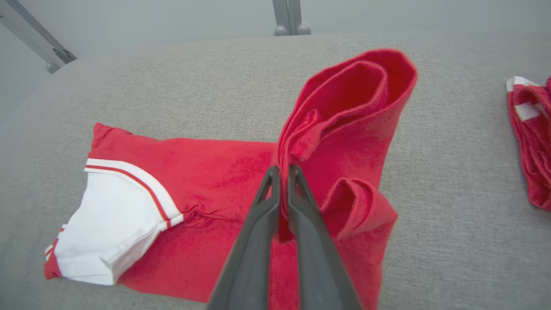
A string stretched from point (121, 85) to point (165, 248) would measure 0.31 m.
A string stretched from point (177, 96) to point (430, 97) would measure 0.33 m.
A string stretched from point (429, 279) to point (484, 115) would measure 0.18 m.
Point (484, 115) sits 0.21 m from the camera.
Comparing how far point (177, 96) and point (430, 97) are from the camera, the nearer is point (430, 97).
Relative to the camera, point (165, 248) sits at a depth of 0.20 m.
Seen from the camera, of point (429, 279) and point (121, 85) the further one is point (121, 85).
